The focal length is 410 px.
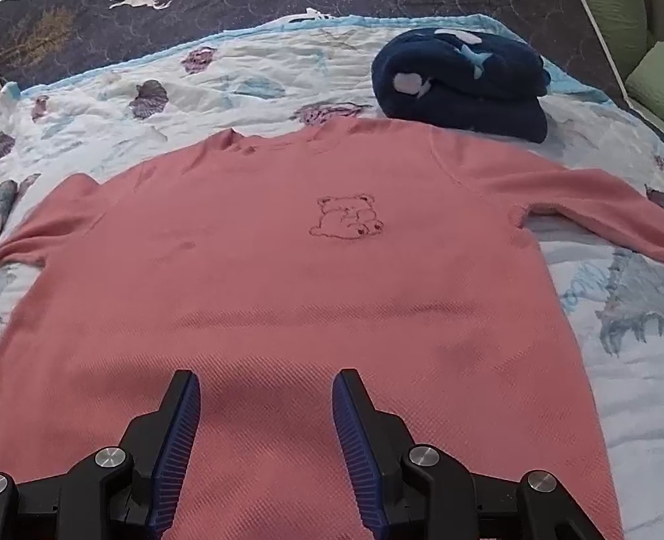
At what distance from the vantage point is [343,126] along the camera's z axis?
15.59 inches

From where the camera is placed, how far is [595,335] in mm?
194

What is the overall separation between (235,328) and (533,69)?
38.0 cm

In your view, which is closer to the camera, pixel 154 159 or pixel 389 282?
pixel 389 282

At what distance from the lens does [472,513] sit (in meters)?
0.062

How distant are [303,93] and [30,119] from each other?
31.75 inches

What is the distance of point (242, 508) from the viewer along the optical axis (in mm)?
142

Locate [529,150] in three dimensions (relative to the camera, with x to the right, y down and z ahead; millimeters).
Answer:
(205, -120, 368)

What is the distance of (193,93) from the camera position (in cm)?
72.6

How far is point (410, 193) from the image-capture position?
299 mm

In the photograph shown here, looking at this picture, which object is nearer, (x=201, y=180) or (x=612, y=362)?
(x=612, y=362)

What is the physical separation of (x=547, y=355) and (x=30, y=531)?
21.3cm

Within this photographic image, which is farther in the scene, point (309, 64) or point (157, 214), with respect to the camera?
point (309, 64)

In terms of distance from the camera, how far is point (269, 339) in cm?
20.4

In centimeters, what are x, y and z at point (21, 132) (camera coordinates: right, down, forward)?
(-84.8, -39.7, 83.9)

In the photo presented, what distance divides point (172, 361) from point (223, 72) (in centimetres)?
73.7

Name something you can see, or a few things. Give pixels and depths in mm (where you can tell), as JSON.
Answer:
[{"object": "pink long-sleeved shirt", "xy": [298, 288], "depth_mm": 232}, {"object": "quilt", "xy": [661, 374]}, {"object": "rolled navy blanket", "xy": [462, 90], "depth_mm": 384}]

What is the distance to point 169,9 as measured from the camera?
908mm
